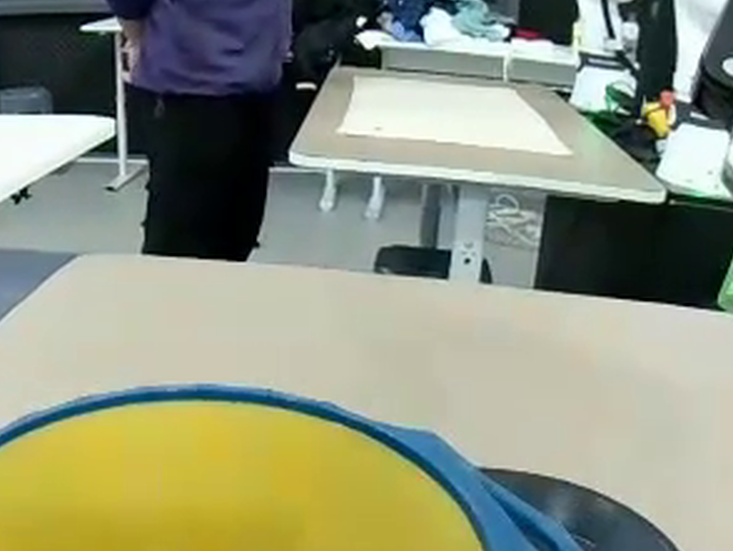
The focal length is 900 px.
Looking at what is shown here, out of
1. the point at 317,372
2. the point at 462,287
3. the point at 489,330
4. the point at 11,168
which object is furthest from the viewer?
the point at 11,168

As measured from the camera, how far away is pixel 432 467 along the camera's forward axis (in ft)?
0.41

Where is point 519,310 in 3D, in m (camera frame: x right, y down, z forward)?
(0.090, 0.019, 0.525)

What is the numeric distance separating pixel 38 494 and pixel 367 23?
3604 millimetres

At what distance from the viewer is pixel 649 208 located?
1578 mm

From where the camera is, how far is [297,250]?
3.33 metres

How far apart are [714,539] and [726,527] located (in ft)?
0.04

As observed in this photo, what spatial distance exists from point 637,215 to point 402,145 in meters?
0.45

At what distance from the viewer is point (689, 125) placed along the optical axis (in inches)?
59.02

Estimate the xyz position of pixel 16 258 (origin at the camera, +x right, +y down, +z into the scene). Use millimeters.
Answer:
(-1286, -78, 3164)

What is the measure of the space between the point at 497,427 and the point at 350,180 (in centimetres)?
395.3

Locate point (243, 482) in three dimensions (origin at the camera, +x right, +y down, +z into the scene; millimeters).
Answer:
(-19, 33, 140)

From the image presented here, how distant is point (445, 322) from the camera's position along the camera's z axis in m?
0.50

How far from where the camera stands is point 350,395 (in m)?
0.41

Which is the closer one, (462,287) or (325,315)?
(325,315)

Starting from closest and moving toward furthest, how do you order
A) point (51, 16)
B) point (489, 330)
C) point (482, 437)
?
point (482, 437)
point (489, 330)
point (51, 16)

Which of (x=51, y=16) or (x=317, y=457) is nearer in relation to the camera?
(x=317, y=457)

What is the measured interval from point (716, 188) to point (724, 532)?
1255 mm

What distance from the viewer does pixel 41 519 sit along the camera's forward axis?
0.13 m

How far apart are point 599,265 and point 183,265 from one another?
1.35m

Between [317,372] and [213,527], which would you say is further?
[317,372]

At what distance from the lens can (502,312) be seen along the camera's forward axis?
1.717 ft

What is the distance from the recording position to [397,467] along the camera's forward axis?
0.423 ft
